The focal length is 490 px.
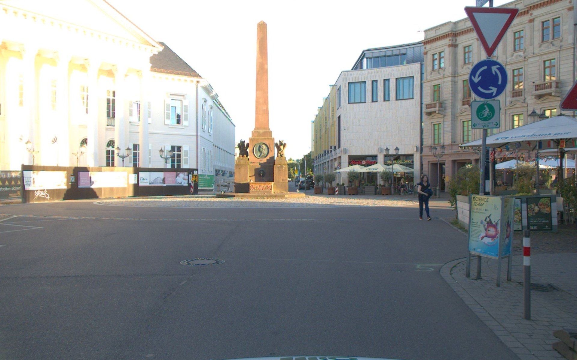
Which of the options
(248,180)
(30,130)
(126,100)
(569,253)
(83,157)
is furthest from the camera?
(126,100)

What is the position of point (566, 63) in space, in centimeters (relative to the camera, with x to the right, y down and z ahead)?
(2271, -899, 4033)

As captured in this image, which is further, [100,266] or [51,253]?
[51,253]

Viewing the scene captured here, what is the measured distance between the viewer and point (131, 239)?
11.8 metres

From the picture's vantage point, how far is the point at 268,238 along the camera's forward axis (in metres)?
12.2

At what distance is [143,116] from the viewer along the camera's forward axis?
50.9m

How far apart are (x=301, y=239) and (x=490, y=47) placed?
20.5ft

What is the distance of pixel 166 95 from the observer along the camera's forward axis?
188 feet

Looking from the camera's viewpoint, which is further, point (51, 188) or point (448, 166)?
point (448, 166)

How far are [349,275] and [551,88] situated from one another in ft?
131

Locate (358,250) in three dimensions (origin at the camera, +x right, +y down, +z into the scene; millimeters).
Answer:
(1368, 1473, 10143)

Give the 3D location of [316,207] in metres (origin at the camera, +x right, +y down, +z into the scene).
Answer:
(1.14, 1.39, 23.33)

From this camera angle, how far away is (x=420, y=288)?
6.66 m

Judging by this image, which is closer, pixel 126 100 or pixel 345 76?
pixel 126 100

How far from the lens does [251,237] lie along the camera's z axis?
39.8 ft

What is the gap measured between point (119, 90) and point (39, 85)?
278 inches

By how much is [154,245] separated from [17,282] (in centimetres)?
363

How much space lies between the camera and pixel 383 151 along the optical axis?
5759cm

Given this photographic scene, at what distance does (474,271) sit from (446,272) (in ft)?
1.87

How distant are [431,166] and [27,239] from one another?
47118 mm

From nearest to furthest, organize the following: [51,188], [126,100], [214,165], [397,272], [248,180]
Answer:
[397,272] → [248,180] → [51,188] → [126,100] → [214,165]

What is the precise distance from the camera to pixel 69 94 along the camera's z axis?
156 feet

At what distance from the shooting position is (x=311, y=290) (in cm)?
645
